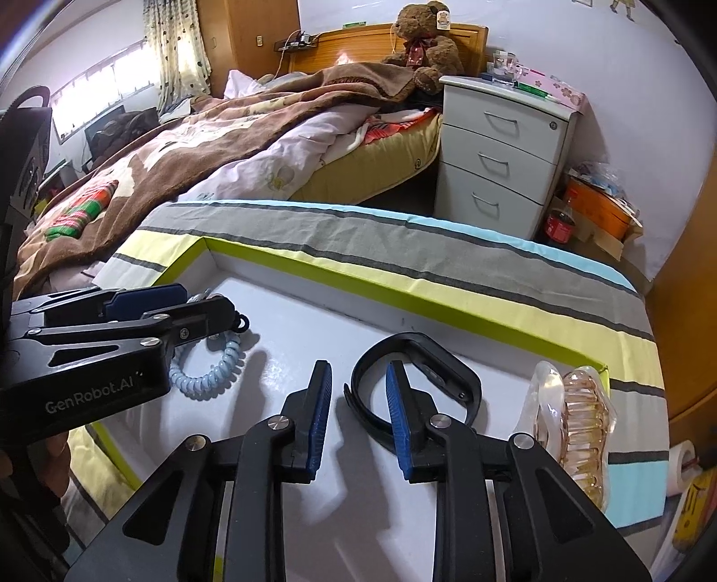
Input: How far do you reckon the black wristband @ <421, 358> is from the point at <568, 244>? Report lengths in centimetres.
Output: About 100.8 centimetres.
Input: Say the depth of the black wristband @ <421, 358>. Report lengths in centimetres.
Output: About 13.5 centimetres.
Input: From this vantage point, how far off is the point at <459, 140>? Report lengths in centimetres.
Output: About 72.1 centimetres.
Input: Is it the point at <544, 346> or the point at <240, 270> that's farther from the camera?
Output: The point at <240, 270>.
Input: I want to know how far the point at <568, 244> is from the camera. Report lengths in centimetres.
Output: About 77.3 centimetres.
Input: Tell me how far into the scene the point at <572, 317> sits, measured from the camera. Report lengths in centimetres.
Output: About 15.6 centimetres.
